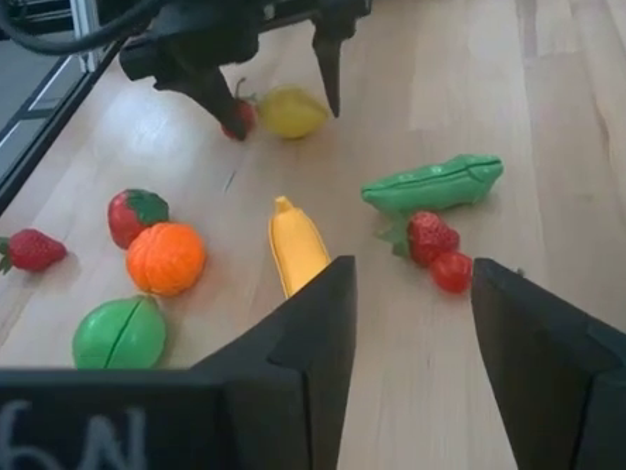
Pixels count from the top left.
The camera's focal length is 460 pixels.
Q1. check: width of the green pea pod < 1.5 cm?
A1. nope

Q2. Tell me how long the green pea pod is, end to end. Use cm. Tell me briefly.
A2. 8.7 cm.

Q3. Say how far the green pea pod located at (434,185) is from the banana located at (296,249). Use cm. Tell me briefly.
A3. 9.8 cm

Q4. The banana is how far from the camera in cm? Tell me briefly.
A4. Around 28.6 cm.

